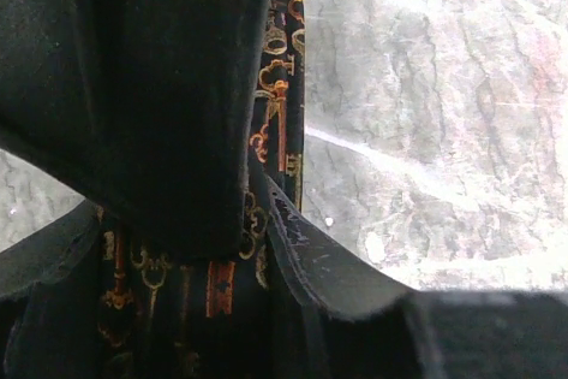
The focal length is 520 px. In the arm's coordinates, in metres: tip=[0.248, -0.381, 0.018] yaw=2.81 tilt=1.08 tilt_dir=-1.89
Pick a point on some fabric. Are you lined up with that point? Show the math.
Fabric: at (183, 320)
Where the gripper would land, going straight down: (197, 185)
Gap right in the image ≈ 0.002 m
Gap up in the image ≈ -0.029 m
Image right, in the arm's axes = (cos(yaw), sin(yaw)) = (cos(2.81), sin(2.81)) = (-0.946, 0.326)
Image up, in the arm's axes = (-sin(yaw), cos(yaw)) = (-0.326, -0.946)
Move = gap right · image right + gap up · image up = 0.002 · (-0.946, 0.326) + (-0.029) · (-0.326, -0.946) = (0.008, 0.028) m
Target = tip + move = (0.248, -0.381) + (0.008, 0.028) = (0.256, -0.353) m
Length of the move = √(0.008² + 0.028²) = 0.029 m
Lined up (within 0.02 m)? 0.029 ≥ 0.02, so no
